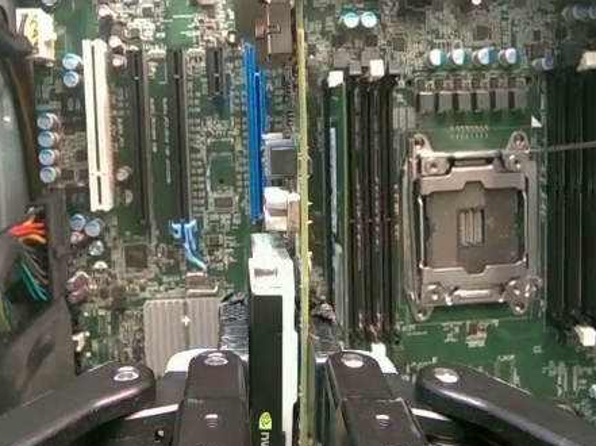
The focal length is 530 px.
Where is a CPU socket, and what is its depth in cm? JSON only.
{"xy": [470, 238], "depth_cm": 29.0}
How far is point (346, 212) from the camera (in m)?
0.28
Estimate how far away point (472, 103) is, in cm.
28.2
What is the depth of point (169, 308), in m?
0.28
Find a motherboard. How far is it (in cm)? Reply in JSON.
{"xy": [464, 76], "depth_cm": 28.7}
